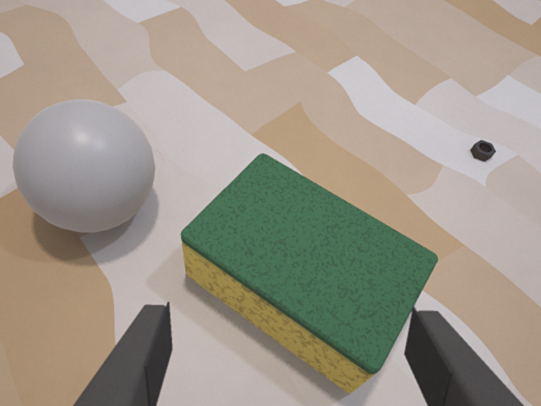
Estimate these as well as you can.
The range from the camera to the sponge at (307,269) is 0.185 m.
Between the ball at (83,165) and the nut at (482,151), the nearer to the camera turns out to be the ball.
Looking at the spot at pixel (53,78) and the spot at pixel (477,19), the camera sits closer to the spot at pixel (53,78).
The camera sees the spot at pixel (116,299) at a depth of 0.209 m.
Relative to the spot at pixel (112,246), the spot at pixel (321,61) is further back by 0.116 m.
